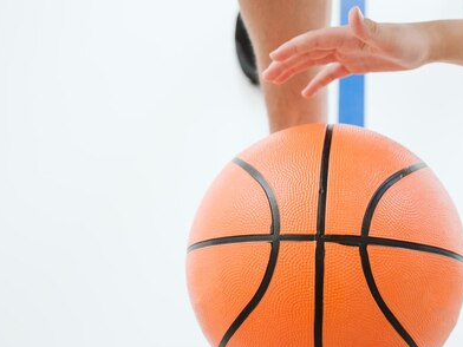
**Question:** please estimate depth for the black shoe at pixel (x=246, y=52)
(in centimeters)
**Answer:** about 125.9 cm

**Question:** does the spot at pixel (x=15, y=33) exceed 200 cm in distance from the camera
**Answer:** no

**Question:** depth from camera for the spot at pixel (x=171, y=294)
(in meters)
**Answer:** about 1.143 m

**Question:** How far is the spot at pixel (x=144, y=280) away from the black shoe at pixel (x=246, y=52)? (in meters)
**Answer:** about 0.431 m

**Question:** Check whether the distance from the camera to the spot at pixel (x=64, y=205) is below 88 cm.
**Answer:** no

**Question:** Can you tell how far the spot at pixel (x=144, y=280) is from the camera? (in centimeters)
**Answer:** about 115.2 cm

